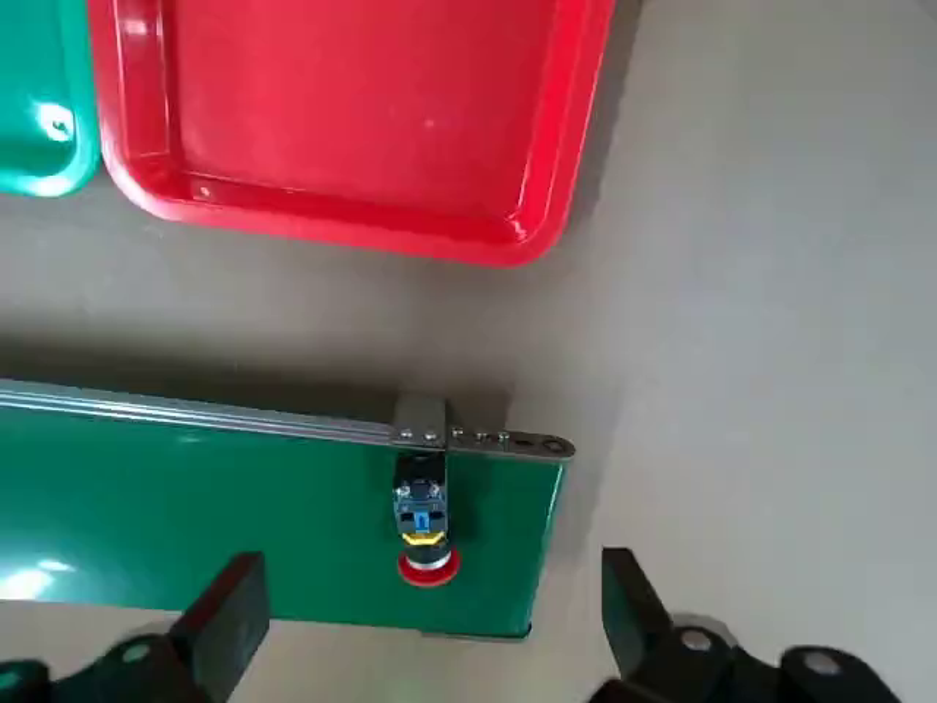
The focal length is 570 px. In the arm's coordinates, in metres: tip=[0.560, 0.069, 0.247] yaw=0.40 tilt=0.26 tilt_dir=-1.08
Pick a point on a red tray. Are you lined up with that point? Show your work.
Red tray: pixel (391, 125)
Spot straight below the gripper: (449, 302)
Error right in the image ≈ -0.031 m
Error up in the image ≈ 0.112 m
Image right, in the arm's axes = (cos(yaw), sin(yaw)) = (cos(0.40), sin(0.40)) = (0.921, 0.389)
Image up, in the arm's axes = (-sin(yaw), cos(yaw)) = (-0.389, 0.921)
Move = error right × image right + error up × image up = -0.031 × (0.921, 0.389) + 0.112 × (-0.389, 0.921) = (-0.072, 0.091) m
Target = tip + move = (0.560, 0.069) + (-0.072, 0.091) = (0.488, 0.160) m
Length of the move = √((-0.072)² + 0.091²) = 0.116 m
Lined up (within 0.02 m)? 0.116 ≥ 0.02, so no
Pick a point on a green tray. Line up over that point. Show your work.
Green tray: pixel (50, 150)
Spot straight below the gripper: (449, 302)
Error right in the image ≈ -0.232 m
Error up in the image ≈ 0.101 m
Image right, in the arm's axes = (cos(yaw), sin(yaw)) = (cos(0.40), sin(0.40)) = (0.921, 0.389)
Image up, in the arm's axes = (-sin(yaw), cos(yaw)) = (-0.389, 0.921)
Move = error right × image right + error up × image up = -0.232 × (0.921, 0.389) + 0.101 × (-0.389, 0.921) = (-0.253, 0.003) m
Target = tip + move = (0.560, 0.069) + (-0.253, 0.003) = (0.307, 0.072) m
Length of the move = √((-0.253)² + 0.003²) = 0.253 m
Already lined up (within 0.02 m)? 0.253 ≥ 0.02, so no
